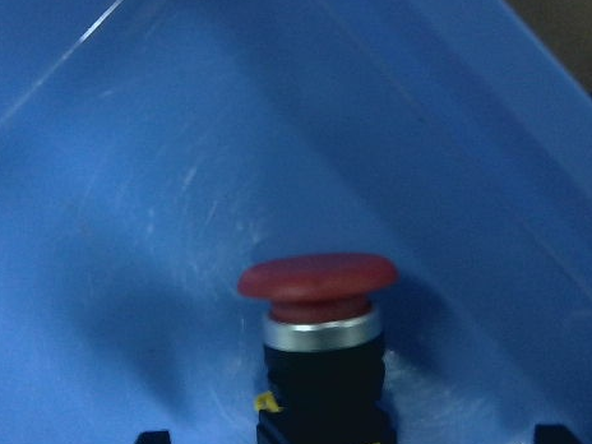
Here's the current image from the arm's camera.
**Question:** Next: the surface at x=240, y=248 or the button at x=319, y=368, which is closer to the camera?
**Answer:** The button at x=319, y=368

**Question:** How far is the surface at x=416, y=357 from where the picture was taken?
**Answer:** ~164 mm

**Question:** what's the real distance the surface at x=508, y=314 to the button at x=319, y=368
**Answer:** ~58 mm

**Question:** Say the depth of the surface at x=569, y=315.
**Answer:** ~158 mm

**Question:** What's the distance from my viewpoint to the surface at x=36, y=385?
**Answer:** ~169 mm

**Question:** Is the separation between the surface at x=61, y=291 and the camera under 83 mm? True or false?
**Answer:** False

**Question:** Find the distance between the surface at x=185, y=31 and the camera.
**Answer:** ~155 mm

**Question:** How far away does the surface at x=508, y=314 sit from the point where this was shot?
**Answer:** ~160 mm

